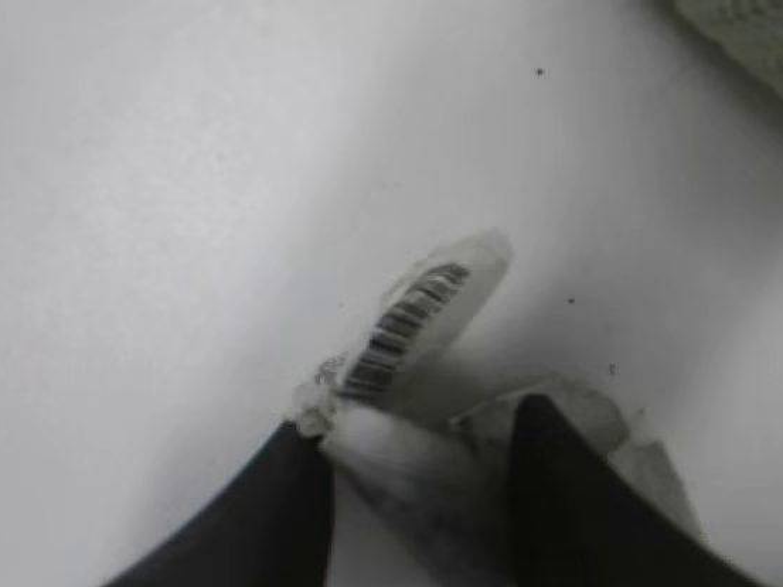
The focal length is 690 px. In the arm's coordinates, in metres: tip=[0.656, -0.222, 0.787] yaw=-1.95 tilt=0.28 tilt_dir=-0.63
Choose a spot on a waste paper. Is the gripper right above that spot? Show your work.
Waste paper: pixel (428, 318)
Going straight down, the gripper lands at: (424, 459)
Error right in the picture ≈ -0.001 m
Error up in the picture ≈ 0.027 m
Picture right, in the arm's axes = (cos(yaw), sin(yaw)) = (cos(-1.95), sin(-1.95)) = (-0.370, -0.929)
Picture up, in the arm's axes = (-sin(yaw), cos(yaw)) = (0.929, -0.370)
Move = error right × picture right + error up × picture up = -0.001 × (-0.370, -0.929) + 0.027 × (0.929, -0.370) = (0.025, -0.009) m
Goal = tip + move = (0.656, -0.222) + (0.025, -0.009) = (0.681, -0.231) m
Length of the move = √(0.025² + (-0.009)²) = 0.027 m
Lined up (within 0.02 m)? 0.027 ≥ 0.02, so no
